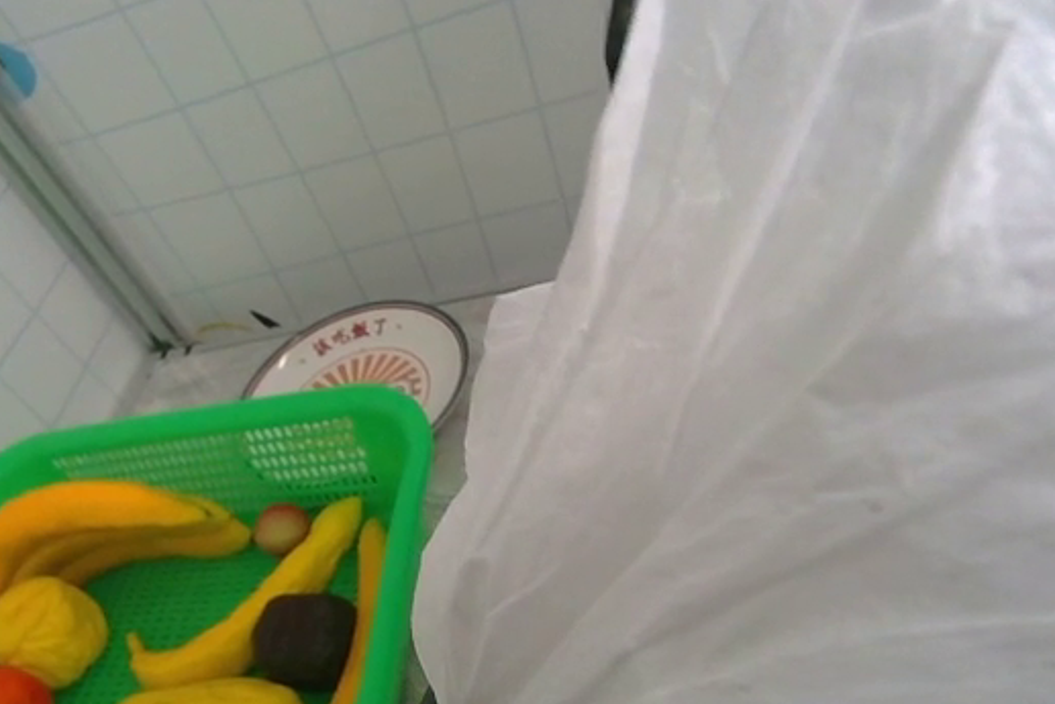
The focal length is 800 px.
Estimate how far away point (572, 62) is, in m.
0.612
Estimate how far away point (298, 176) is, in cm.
70.9
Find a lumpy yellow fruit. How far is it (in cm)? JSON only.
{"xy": [47, 627], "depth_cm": 51.1}
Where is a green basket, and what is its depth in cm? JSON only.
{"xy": [315, 447], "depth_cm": 53.3}
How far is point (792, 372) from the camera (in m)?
0.077
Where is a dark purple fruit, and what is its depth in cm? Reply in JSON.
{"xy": [300, 637], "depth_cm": 44.6}
